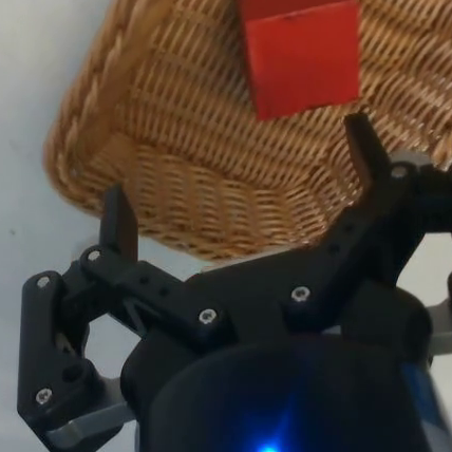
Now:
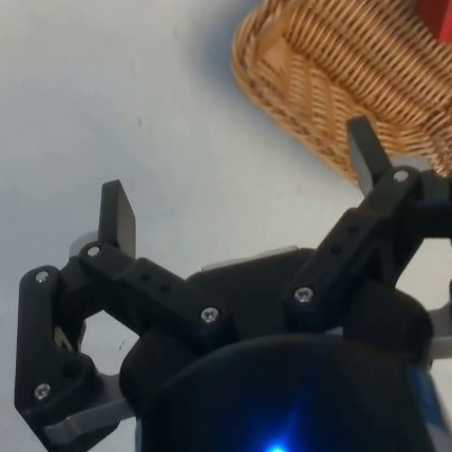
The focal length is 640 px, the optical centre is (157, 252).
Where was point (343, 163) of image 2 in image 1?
[211, 252]
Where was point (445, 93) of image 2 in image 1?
[317, 148]
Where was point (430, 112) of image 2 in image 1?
[309, 168]
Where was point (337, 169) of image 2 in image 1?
[206, 259]
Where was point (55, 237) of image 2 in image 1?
out of view
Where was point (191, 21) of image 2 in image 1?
[24, 132]
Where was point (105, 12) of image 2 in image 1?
out of view
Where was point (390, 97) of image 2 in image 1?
[258, 164]
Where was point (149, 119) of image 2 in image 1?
[21, 229]
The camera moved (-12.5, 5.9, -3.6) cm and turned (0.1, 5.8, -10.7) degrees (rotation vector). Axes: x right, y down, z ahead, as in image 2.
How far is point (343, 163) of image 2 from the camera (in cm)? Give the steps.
Same point in image 1: (211, 252)
Lens distortion: small
Without the rotation = (211, 252) rotated by (-0.1, -5.8, 10.7) degrees = (145, 257)
Parallax in x = 145 - 343 = -198 px
Pixels from centre = 145 - 157 = -12 px
Depth = (focal length · move right - pixels from centre · move ahead) / parallax = (640 · (-12.5) - (-12) · (-3.6)) / (-198) = (-8000 - 43.2) / (-198) = -8043.2 / (-198) = 40.6 cm
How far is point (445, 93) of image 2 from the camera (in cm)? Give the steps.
Same point in image 1: (317, 148)
Lens distortion: small
Without the rotation = (317, 148) rotated by (-0.1, -5.8, 10.7) degrees = (266, 176)
Parallax in x = 266 - 445 = -179 px
Pixels from centre = 266 - 157 = 109 px
Depth = (focal length · move right - pixels from centre · move ahead) / parallax = (640 · (-12.5) - 109 · (-3.6)) / (-179) = (-8000 - (-392.4)) / (-179) = -7607.6 / (-179) = 42.5 cm
